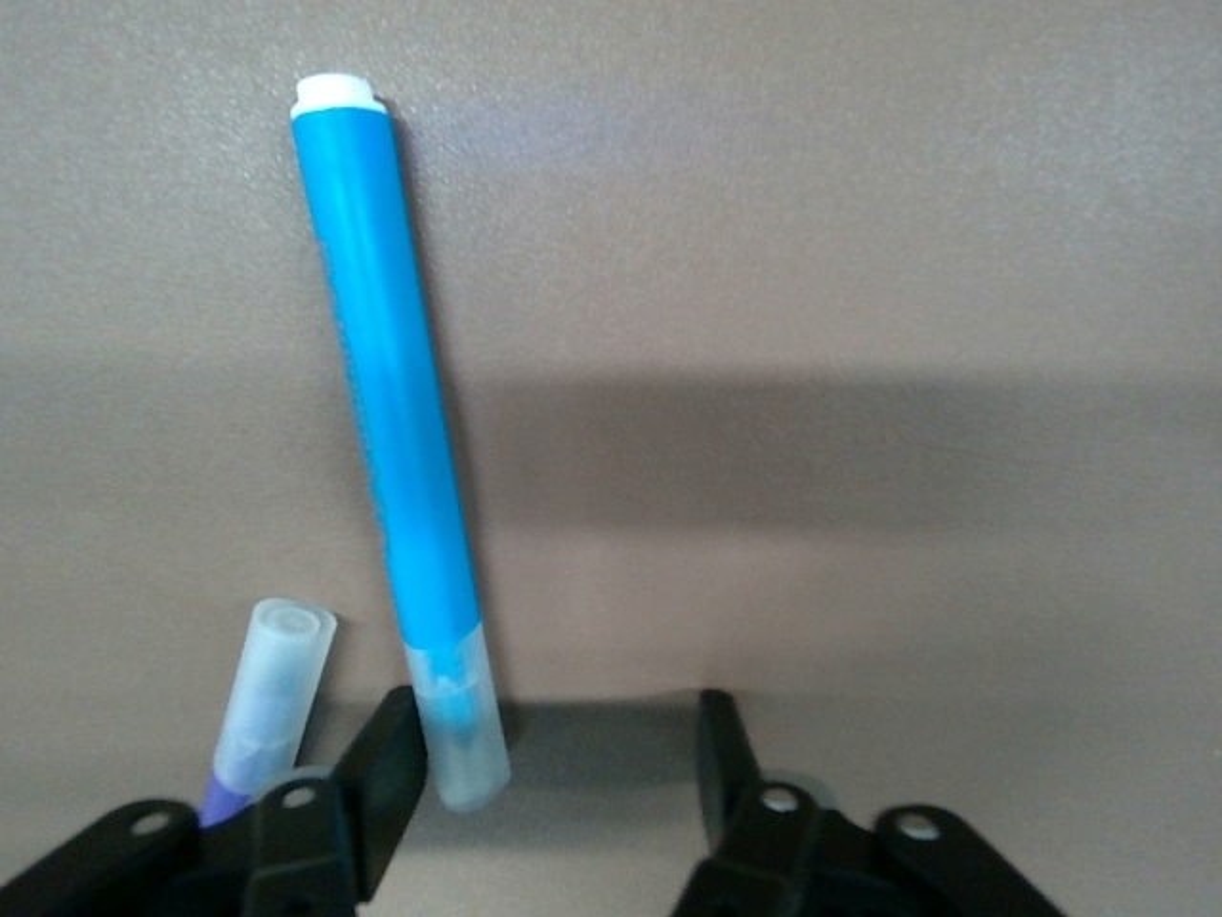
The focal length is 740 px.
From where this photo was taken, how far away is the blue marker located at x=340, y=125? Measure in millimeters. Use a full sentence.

The camera sees the blue marker located at x=340, y=125 at a depth of 114 millimeters.

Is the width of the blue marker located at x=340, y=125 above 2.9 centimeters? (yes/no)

No.

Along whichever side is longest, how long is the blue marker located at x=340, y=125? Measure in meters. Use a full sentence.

In the real world, the longest dimension of the blue marker located at x=340, y=125 is about 0.131 meters.

